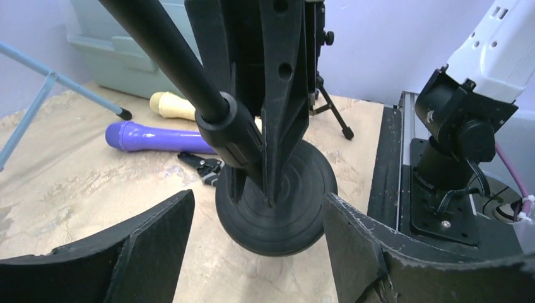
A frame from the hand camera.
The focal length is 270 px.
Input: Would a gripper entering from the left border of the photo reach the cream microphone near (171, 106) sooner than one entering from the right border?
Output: Yes
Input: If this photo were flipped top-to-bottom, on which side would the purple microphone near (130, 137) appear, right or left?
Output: Left
